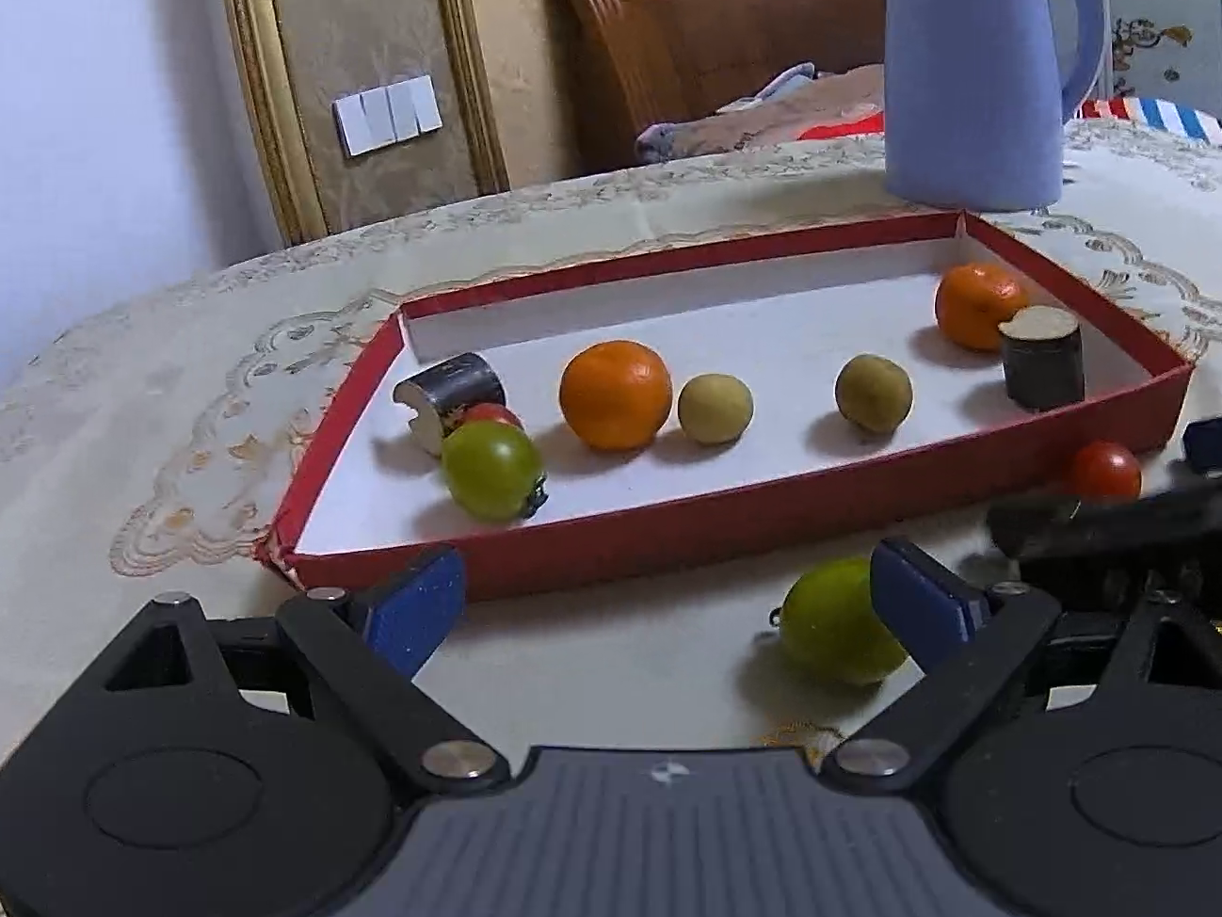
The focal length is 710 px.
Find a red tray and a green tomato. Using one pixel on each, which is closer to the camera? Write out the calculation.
Red tray: pixel (776, 311), depth ≈ 35.5 cm
Green tomato: pixel (493, 468), depth ≈ 22.9 cm
Compare the depths: 22.9 < 35.5
Closer: green tomato
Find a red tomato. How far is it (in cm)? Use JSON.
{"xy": [1105, 472], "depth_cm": 19.0}
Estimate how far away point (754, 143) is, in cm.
111.0
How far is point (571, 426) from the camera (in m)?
0.265
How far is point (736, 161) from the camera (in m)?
0.682
